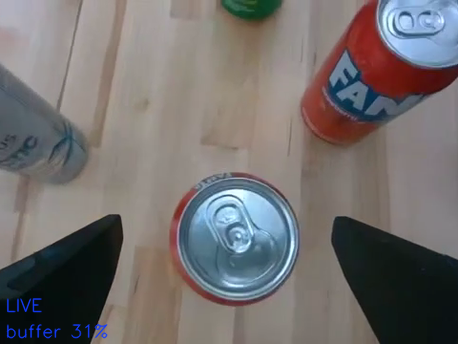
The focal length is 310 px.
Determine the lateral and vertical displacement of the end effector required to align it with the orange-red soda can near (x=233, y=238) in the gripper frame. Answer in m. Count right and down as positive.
0.00, 0.02
